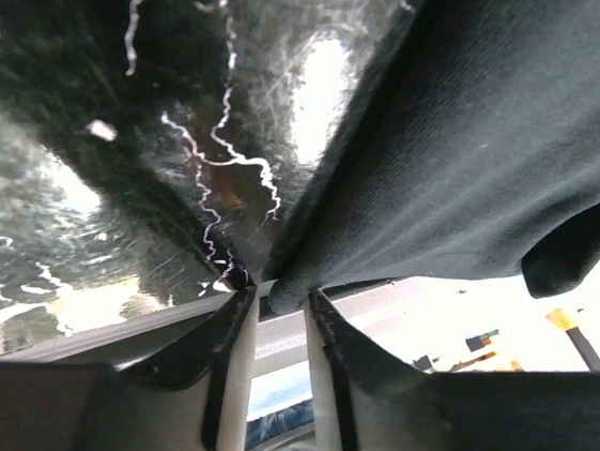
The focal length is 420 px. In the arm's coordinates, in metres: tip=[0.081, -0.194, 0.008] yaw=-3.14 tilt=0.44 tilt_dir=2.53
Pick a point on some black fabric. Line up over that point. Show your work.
Black fabric: pixel (486, 175)
Where the gripper would land: (278, 292)
Error right in the image ≈ 0.054 m
Error up in the image ≈ 0.056 m
Image right, in the arm's axes = (cos(yaw), sin(yaw)) = (cos(-3.14), sin(-3.14)) = (-1.000, -0.002)
Image up, in the arm's axes = (-sin(yaw), cos(yaw)) = (0.002, -1.000)
Move = error right × image right + error up × image up = 0.054 × (-1.000, -0.002) + 0.056 × (0.002, -1.000) = (-0.054, -0.056) m
New position = tip + move = (0.081, -0.194) + (-0.054, -0.056) = (0.027, -0.250) m
Distance to move = √((-0.054)² + (-0.056)²) = 0.078 m
Already lined up (within 0.02 m)? 0.078 ≥ 0.02, so no
